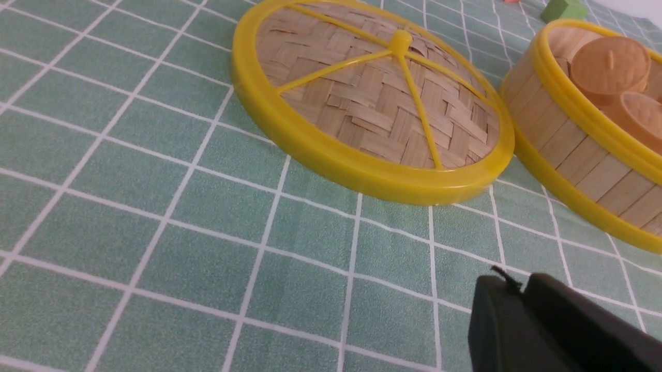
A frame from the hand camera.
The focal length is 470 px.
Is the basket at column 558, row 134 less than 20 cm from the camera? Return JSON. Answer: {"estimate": false}
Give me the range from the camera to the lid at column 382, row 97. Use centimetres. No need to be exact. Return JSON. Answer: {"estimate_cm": 30}
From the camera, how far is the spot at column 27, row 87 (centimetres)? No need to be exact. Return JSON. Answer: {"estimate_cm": 25}
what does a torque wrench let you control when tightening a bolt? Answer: how tight it gets
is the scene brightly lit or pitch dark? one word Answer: bright
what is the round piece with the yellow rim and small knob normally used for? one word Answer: covering
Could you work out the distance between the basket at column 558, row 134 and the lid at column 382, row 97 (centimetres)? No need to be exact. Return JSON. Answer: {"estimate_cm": 14}
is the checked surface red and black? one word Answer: no
